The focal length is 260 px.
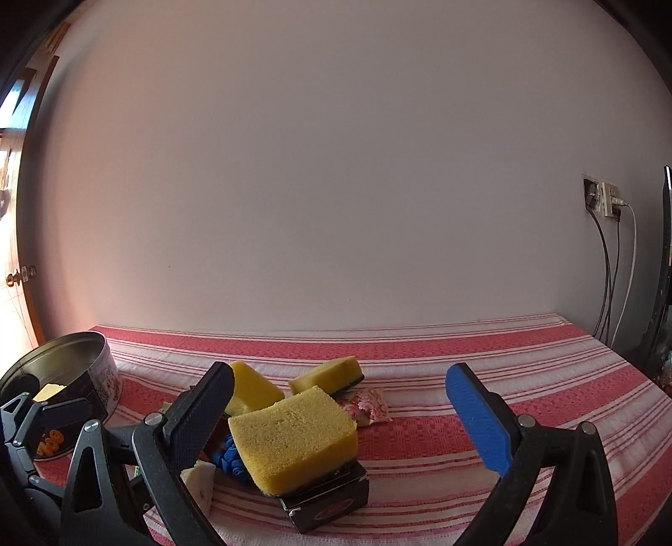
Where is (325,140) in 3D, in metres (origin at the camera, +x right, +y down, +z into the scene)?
(-0.018, -0.218, 0.341)

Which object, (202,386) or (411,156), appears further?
(411,156)

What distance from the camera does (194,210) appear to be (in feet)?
1.258

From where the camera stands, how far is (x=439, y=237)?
374mm

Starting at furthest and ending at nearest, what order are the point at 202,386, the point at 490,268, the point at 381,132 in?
the point at 490,268 > the point at 381,132 > the point at 202,386

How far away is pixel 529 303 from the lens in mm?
398

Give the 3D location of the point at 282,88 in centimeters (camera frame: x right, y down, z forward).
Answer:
(-8.9, -31.6, 31.7)

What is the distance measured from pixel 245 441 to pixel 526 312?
50.3 cm

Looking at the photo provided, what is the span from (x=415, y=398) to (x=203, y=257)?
392 mm

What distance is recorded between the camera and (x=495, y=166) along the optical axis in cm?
33.5

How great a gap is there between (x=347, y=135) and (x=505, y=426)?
1.271ft

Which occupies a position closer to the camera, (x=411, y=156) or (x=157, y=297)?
(x=411, y=156)

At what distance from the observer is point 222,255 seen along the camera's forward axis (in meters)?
0.403

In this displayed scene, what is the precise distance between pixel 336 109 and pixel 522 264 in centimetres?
40.5

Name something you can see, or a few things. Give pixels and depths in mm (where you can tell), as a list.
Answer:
- door [17,269]
- black box [332,500]: 114 mm

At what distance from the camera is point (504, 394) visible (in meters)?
0.230

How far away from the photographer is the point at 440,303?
405mm

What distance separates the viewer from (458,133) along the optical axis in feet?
1.063
